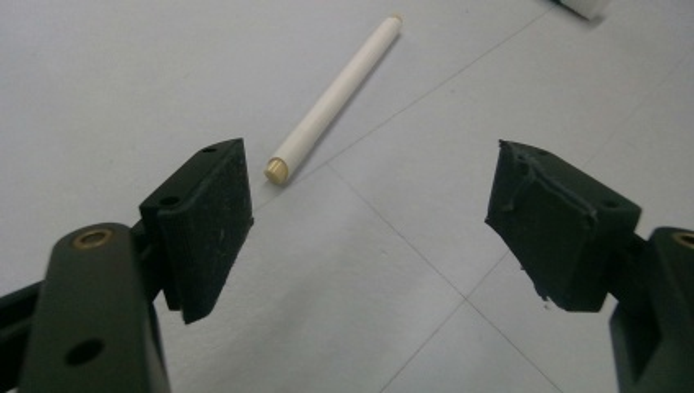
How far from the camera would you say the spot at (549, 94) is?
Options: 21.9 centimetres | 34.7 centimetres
21.9 centimetres
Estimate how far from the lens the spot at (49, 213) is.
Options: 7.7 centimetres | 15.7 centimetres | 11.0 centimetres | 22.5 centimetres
15.7 centimetres
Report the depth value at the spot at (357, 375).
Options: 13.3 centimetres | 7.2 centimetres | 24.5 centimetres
13.3 centimetres
